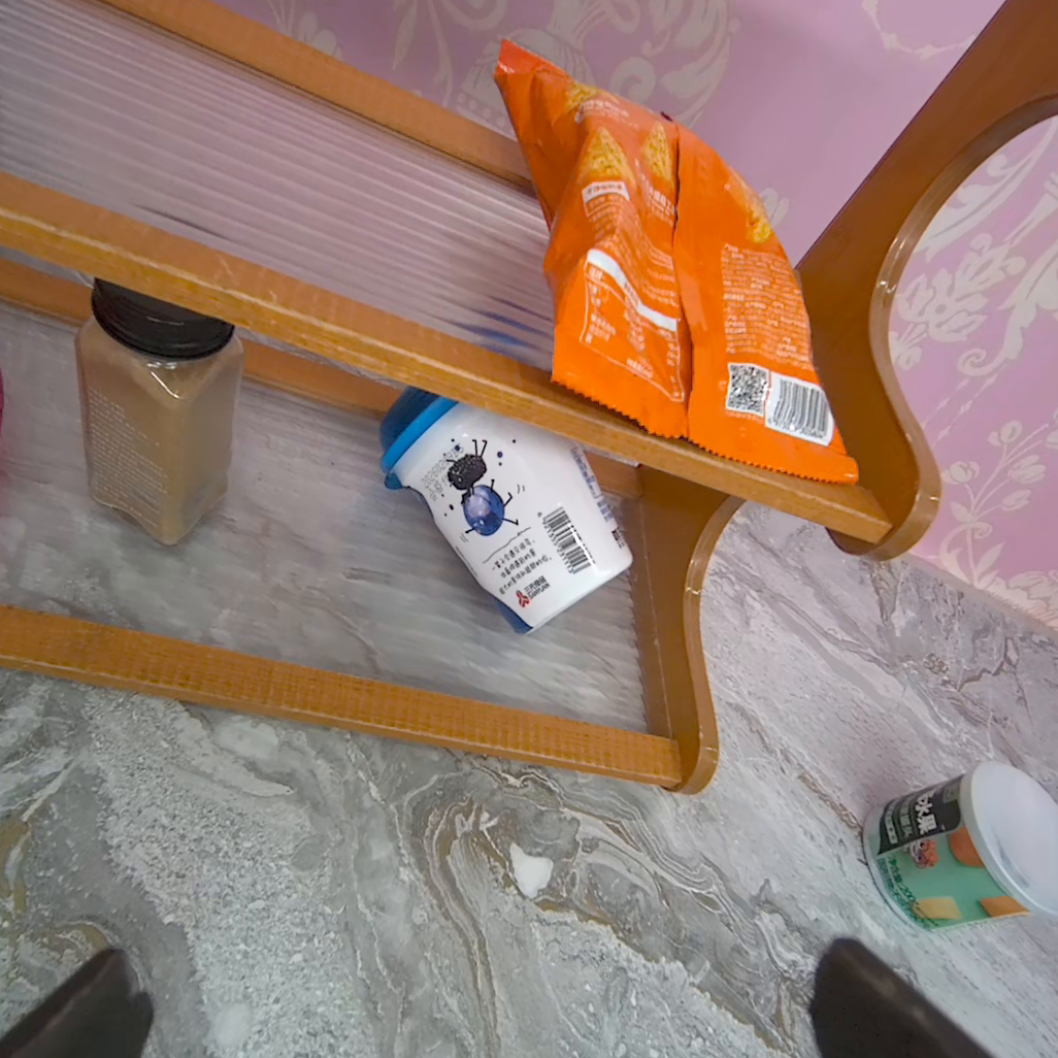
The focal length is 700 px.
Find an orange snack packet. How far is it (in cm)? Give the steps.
Location: (602, 157)
Edges: (582, 83), (648, 430)
Size in pixels = sqrt((648 - 582)^2 + (430 - 83)^2) = 353 px
Real size: about 11.4 cm
Depth = focal length * real size / size in pixels = 700 * 11.4 / 353 = 22.6 cm
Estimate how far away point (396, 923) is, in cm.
26.6
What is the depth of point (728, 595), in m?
0.44
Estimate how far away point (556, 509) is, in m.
0.30
